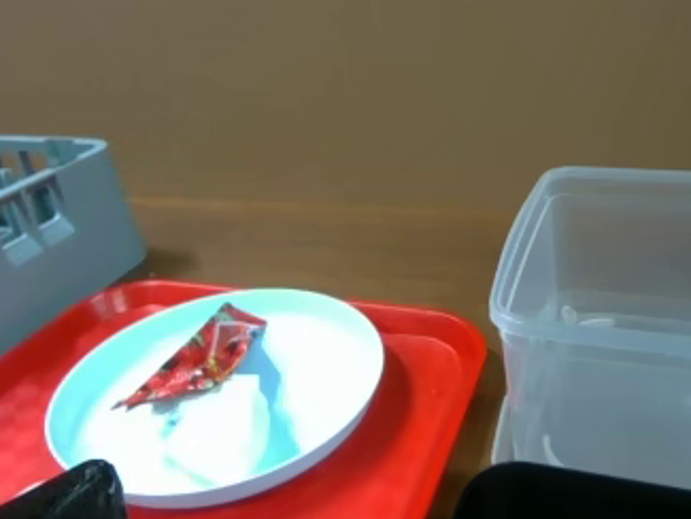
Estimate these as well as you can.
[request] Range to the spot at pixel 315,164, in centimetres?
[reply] 67 centimetres
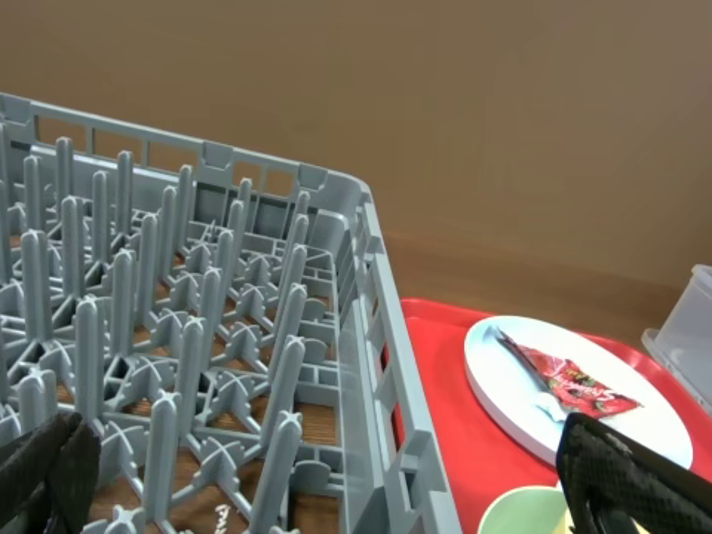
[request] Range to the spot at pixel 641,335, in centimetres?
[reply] 58 centimetres
